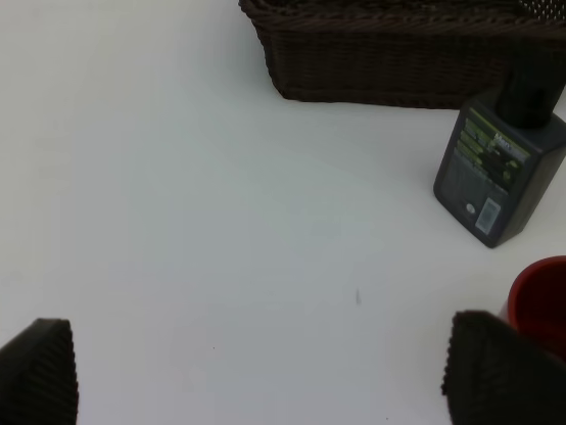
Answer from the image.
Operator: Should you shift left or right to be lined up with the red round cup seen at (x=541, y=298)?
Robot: right
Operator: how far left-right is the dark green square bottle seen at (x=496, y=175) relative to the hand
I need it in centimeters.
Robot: 16.5 cm to the right
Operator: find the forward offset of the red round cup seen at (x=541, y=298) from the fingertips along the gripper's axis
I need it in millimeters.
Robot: 211 mm
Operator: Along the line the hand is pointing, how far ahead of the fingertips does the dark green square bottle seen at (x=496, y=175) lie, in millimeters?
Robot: 281 mm
